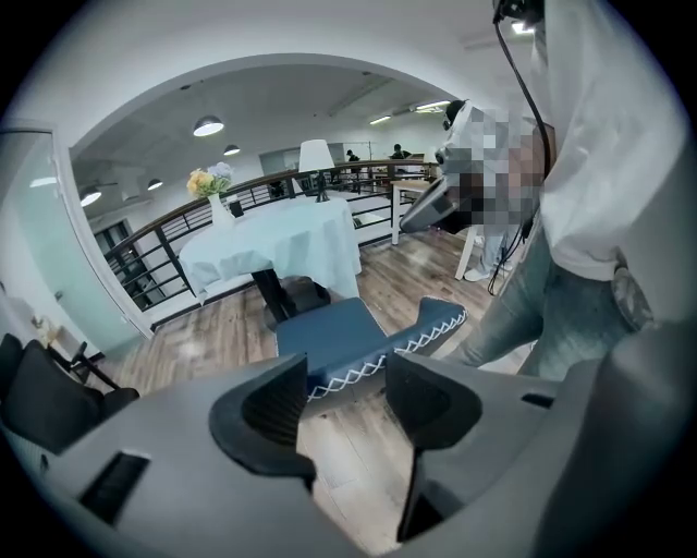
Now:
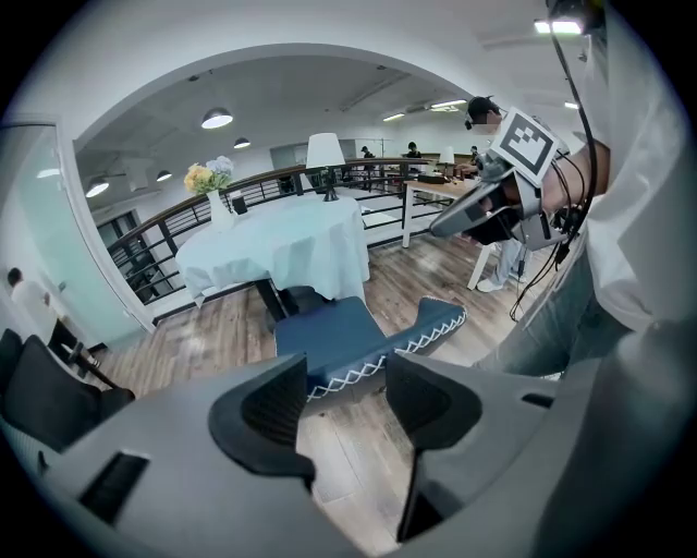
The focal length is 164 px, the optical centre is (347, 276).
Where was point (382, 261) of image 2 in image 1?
[373, 257]
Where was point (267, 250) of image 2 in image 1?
[269, 243]
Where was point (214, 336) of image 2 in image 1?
[213, 336]
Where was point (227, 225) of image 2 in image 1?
[228, 225]
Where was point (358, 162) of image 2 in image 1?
[347, 166]
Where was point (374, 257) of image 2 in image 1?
[365, 255]
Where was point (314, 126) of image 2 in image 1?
[303, 132]
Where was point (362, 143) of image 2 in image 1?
[349, 146]
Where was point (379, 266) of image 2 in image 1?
[370, 263]
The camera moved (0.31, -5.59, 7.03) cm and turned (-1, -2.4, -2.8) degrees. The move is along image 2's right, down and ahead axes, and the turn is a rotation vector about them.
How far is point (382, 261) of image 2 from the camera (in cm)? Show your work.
Match in image 1: (373, 257)
Lens distortion: small
Without the rotation = (373, 257) rotated by (1, 2.4, 2.8) degrees = (381, 255)
Shift in y = 255 - 261 = -6 px, too small to triangulate
Estimated depth ≈ 170.7 cm
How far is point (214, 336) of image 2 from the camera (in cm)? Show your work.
Match in image 1: (213, 336)
Lens distortion: too large to triangulate
Estimated depth ≈ 108.2 cm
